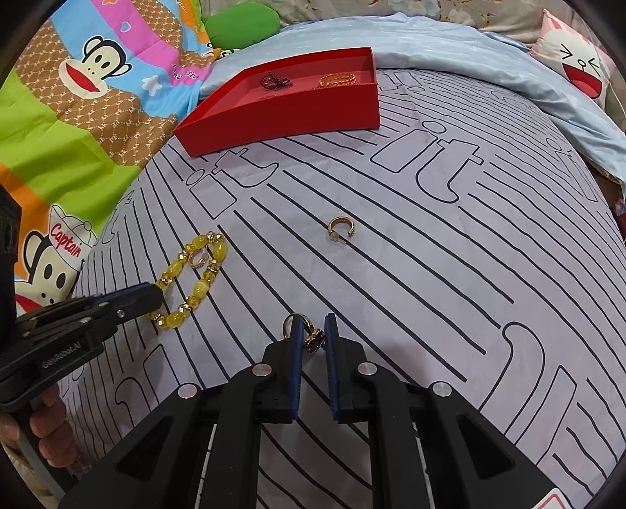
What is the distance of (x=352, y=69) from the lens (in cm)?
31.9

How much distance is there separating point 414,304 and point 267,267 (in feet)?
0.312

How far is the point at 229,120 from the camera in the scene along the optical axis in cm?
21.5

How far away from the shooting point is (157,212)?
229mm

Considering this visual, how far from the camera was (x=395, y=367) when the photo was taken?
0.364 feet

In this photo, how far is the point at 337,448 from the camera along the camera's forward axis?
0.094m

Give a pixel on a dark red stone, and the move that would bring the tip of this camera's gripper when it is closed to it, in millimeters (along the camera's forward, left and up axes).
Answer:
(313, 336), offset (-3, 1, -3)

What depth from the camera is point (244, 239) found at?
0.176 m

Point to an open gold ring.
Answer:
(340, 229)

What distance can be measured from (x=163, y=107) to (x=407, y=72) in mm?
500

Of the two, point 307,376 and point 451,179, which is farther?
point 451,179

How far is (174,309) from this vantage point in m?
0.160

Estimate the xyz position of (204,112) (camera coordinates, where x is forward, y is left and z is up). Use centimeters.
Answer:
(27.3, 15.9, 21.7)

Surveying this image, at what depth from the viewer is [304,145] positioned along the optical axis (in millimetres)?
217

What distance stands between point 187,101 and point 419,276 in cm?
55.7

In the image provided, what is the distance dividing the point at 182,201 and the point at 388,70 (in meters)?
0.389

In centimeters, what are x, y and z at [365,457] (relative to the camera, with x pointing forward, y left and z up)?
(8.9, -2.5, -9.5)

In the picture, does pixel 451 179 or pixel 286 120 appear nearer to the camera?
pixel 451 179

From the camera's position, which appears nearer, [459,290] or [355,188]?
[459,290]
